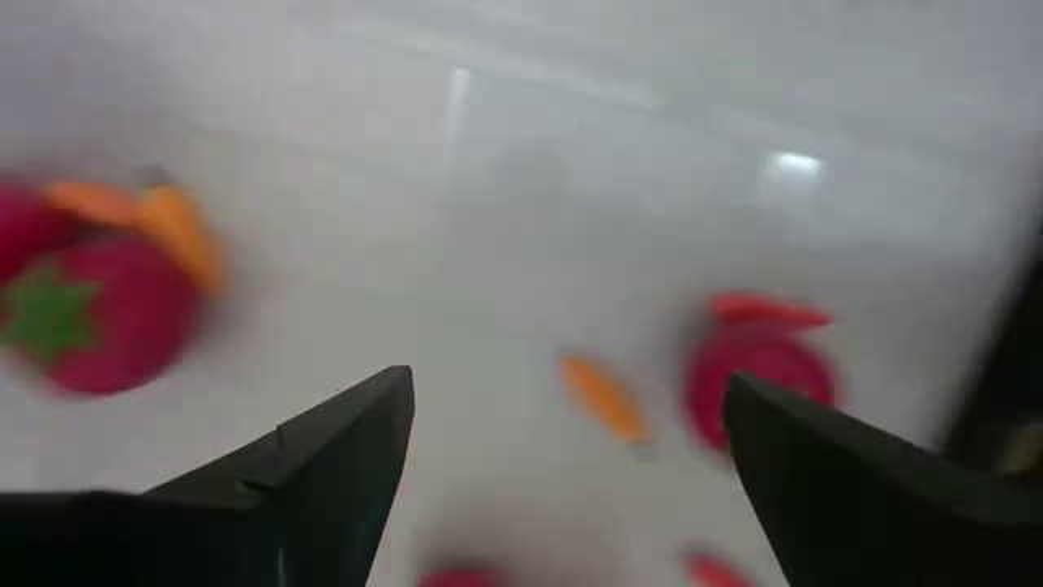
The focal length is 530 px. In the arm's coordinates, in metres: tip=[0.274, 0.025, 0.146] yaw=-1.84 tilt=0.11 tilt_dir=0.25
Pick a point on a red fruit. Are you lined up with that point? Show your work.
Red fruit: pixel (103, 302)
Spot straight below the gripper: (564, 253)
Offset right in the picture ≈ -0.181 m
Offset up in the picture ≈ -0.010 m
Picture right, in the arm's axes = (cos(yaw), sin(yaw)) = (cos(-1.84), sin(-1.84)) = (-0.266, -0.964)
Picture up, in the arm's axes = (-sin(yaw), cos(yaw)) = (0.964, -0.266)
Move = offset right · picture right + offset up · picture up = -0.181 · (-0.266, -0.964) + (-0.010) · (0.964, -0.266) = (0.039, 0.177) m
New position = tip + move = (0.274, 0.025) + (0.039, 0.177) = (0.313, 0.202) m
Length of the move = √(0.039² + 0.177²) = 0.181 m
Lined up (within 0.02 m)? 0.181 ≥ 0.02, so no
